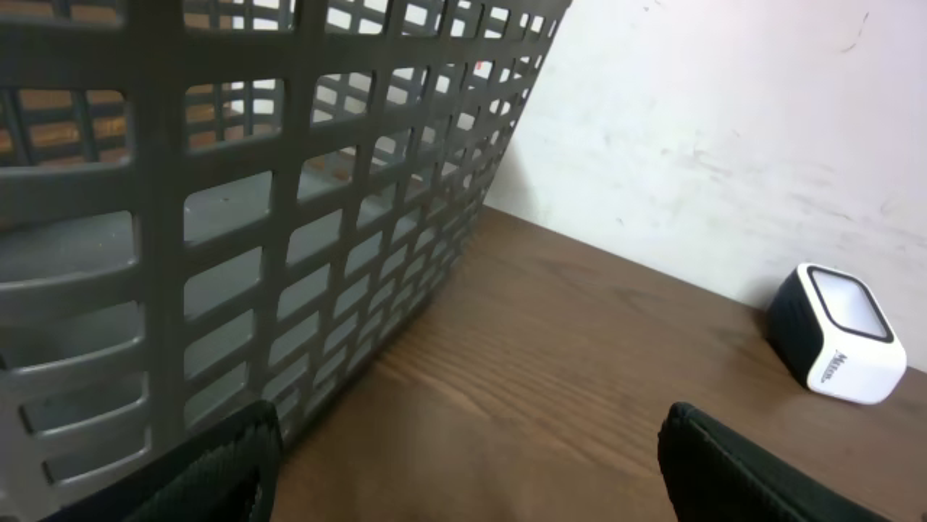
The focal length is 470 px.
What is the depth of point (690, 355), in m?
0.460
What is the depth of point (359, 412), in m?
0.306
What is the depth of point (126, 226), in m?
0.347
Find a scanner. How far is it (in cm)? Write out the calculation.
Pixel: (839, 334)
Edges: (790, 370), (878, 305)
Size in pixels = √((878 - 790)² + (370 - 305)²) = 109 px
Real size ≈ 11.1 cm
Distance from the camera = focal length × real size / size in pixels = 470 × 11.1 / 109 = 47.9 cm
